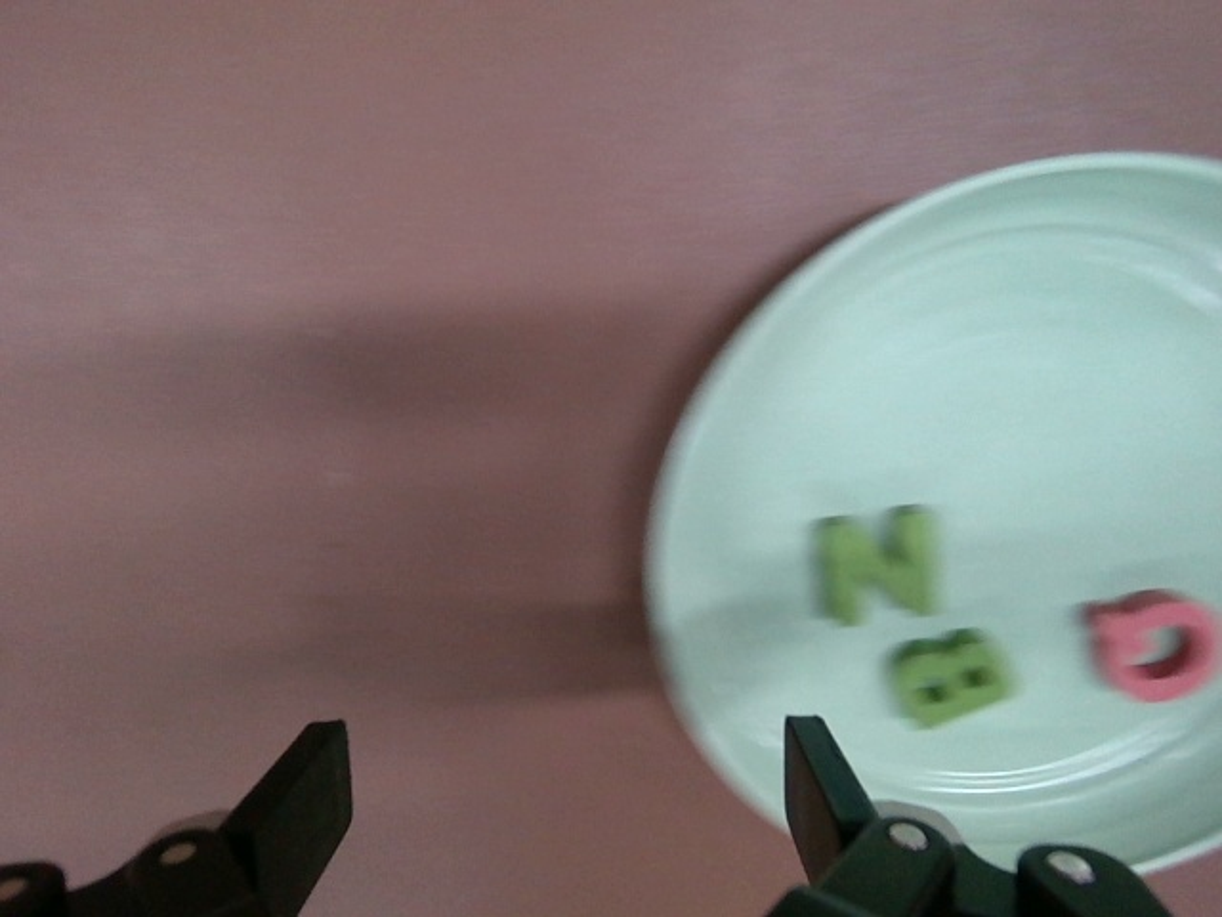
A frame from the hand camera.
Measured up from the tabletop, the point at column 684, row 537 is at 0.7 inches.
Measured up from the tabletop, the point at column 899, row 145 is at 0.0 inches.
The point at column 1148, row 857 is 1.0 inches above the tabletop.
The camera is 8.0 inches above the tabletop.
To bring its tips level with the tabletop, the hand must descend 2.4 inches.
